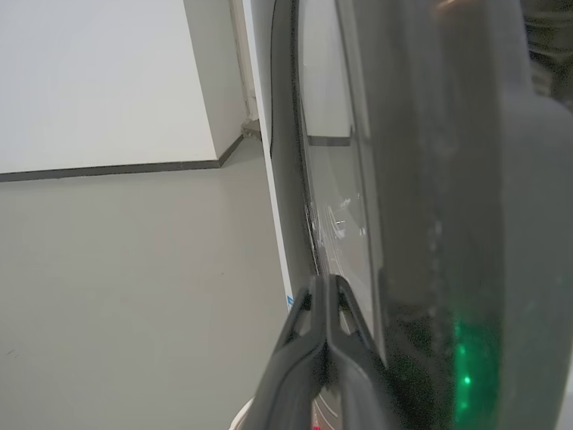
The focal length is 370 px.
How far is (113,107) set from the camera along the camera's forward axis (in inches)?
71.14

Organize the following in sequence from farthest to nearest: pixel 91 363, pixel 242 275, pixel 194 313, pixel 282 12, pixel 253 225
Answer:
1. pixel 253 225
2. pixel 242 275
3. pixel 194 313
4. pixel 91 363
5. pixel 282 12

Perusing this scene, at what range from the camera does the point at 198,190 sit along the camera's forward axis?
157.4 cm

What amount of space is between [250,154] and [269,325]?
1302 mm

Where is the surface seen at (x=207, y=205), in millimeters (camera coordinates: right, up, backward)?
(-295, 34, -1413)

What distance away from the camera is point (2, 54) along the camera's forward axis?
174.8 cm

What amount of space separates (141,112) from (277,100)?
1586mm

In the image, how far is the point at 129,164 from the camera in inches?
75.66

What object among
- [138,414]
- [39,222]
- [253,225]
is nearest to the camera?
[138,414]

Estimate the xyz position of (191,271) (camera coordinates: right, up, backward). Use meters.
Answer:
(-0.257, -0.153, -1.022)

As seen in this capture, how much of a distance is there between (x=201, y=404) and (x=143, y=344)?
221 mm

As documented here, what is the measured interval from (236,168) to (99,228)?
0.663m

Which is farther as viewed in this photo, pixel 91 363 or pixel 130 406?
pixel 91 363

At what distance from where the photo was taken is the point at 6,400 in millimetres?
699

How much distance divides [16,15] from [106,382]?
1737mm

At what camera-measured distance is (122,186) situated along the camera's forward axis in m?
1.711

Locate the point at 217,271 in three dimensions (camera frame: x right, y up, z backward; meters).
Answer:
(-0.184, -0.151, -1.008)

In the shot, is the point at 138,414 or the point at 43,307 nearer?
the point at 138,414

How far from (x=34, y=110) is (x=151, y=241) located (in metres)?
1.160

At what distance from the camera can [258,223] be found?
123.6 cm

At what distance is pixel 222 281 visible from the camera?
0.966 metres

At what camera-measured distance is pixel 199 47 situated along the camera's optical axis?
1.711 m
